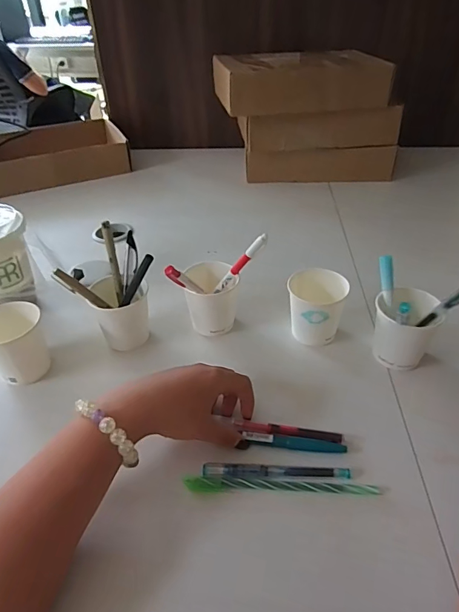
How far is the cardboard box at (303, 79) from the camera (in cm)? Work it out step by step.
Opposite edges: (214, 87), (393, 79)
True size parallel to the image plane ~ 33.8 cm
Size in pixels = sqrt((393 - 214)**2 + (87 - 79)**2) = 179 px
Focal length ~ 430 px
Depth = focal length * true size / size in pixels = 430 * 33.8 / 179 = 81.2 cm
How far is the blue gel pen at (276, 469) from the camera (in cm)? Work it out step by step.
Opposite edges: (202, 468), (352, 475)
True size parallel to the image plane ~ 13.4 cm
Size in pixels = sqrt((352 - 202)**2 + (475 - 468)**2) = 150 px
Depth = focal length * true size / size in pixels = 430 * 13.4 / 150 = 38.4 cm
